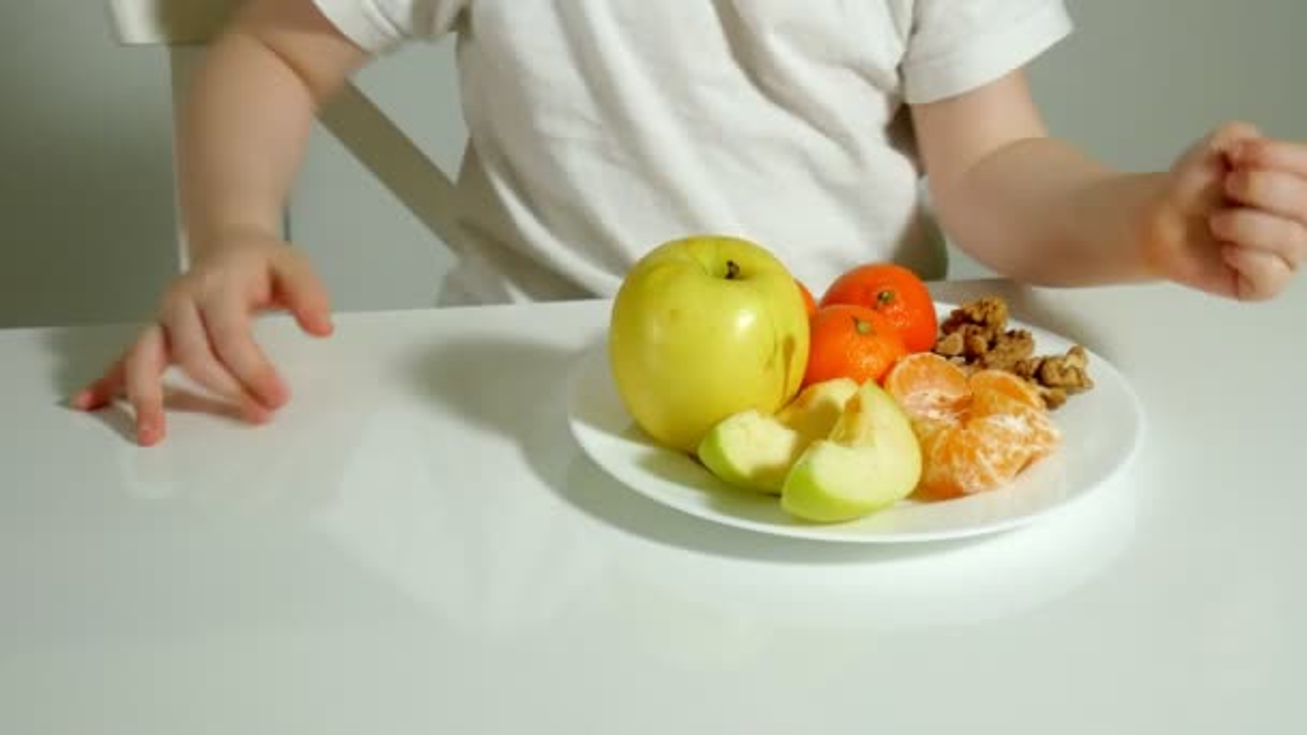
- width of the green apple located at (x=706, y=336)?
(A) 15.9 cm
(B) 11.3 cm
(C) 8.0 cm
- C
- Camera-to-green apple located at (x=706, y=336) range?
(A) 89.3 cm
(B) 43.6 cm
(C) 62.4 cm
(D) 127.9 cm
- A
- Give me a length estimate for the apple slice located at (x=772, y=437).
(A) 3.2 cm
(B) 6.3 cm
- B
